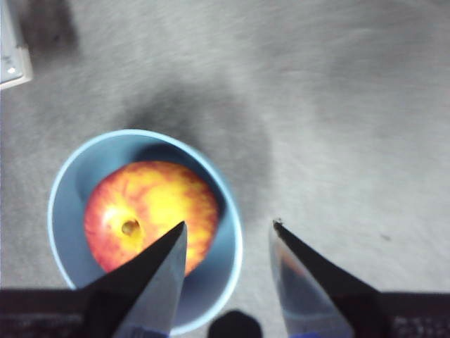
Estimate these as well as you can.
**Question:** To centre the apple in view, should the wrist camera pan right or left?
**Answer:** left

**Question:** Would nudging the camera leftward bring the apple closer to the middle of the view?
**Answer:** yes

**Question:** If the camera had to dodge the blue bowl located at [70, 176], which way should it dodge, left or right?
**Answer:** right

